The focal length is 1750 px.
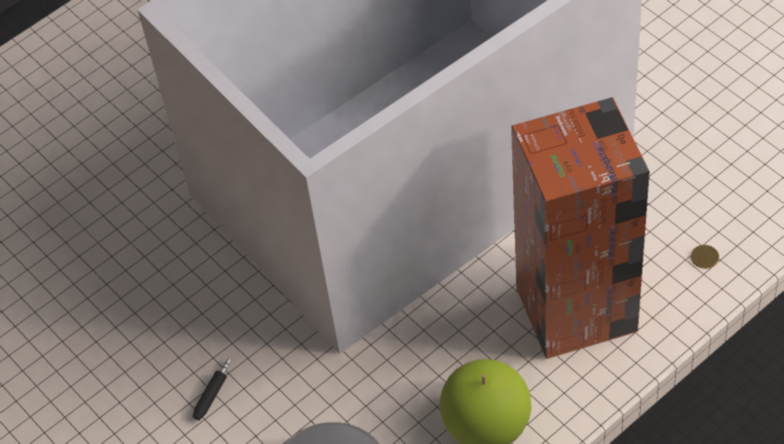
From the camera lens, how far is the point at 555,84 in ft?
4.161

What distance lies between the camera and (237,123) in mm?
1194

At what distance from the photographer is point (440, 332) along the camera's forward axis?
4.327 feet

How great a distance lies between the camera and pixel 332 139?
56.37 inches

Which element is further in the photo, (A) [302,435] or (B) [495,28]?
(B) [495,28]

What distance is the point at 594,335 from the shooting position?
4.233 feet

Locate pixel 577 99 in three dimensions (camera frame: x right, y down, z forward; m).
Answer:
(0.138, -0.091, 1.303)

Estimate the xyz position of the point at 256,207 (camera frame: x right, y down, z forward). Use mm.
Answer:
(-99, -10, 1273)

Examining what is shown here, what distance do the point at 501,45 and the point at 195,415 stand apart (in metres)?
0.354

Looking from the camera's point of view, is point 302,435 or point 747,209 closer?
point 302,435

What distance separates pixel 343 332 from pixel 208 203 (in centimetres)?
16.8

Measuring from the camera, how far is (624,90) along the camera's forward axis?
4.403 feet

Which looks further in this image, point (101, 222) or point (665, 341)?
point (101, 222)

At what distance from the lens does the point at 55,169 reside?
4.720ft

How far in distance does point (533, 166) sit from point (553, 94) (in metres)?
0.137

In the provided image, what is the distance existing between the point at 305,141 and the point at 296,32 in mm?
114

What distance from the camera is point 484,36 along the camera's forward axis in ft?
4.870
